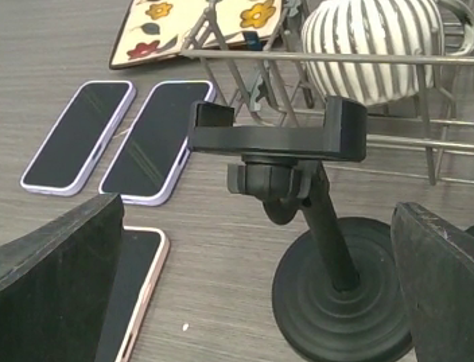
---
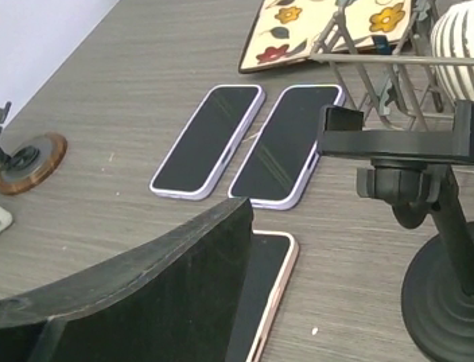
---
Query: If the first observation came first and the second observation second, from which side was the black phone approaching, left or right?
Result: Left.
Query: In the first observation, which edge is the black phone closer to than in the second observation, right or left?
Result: Left.
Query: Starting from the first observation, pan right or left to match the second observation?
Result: Left.
